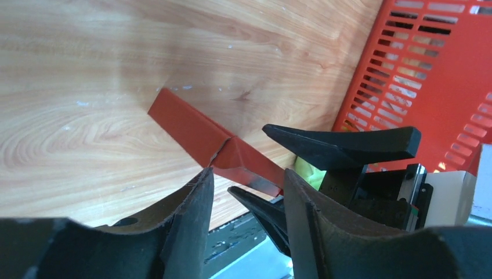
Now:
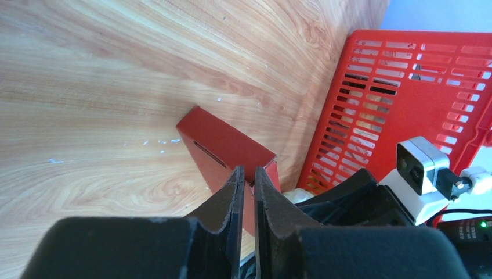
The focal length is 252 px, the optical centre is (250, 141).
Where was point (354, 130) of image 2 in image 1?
[395, 78]
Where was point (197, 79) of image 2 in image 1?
[203, 27]
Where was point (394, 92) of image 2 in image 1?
[448, 31]
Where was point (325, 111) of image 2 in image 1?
[363, 57]
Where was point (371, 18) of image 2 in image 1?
out of view
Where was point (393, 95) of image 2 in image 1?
[447, 35]
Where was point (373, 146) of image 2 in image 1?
[414, 95]
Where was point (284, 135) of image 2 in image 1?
[311, 83]
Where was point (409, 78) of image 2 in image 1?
[471, 13]
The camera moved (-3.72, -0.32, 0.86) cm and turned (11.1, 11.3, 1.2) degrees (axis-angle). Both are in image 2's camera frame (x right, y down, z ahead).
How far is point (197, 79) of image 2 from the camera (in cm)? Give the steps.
In image 1: (203, 27)
Lens distortion: small
Without the rotation = (203, 27) rotated by (-11.1, -11.3, -1.2) degrees = (152, 79)
Parallax in x = 152 − 197 = -45 px
Pixels from centre = 152 − 250 = -98 px
Depth = (focal length × move right − pixels from centre × move ahead) / parallax = (252 × (-3.72) − (-98) × 0.86) / (-45) = (-937.44 − (-84.28)) / (-45) = -853.16 / (-45) = 19.0 cm
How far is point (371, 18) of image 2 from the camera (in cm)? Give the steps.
In image 1: out of view, so can't triangulate
Depth ≈ 54.1 cm
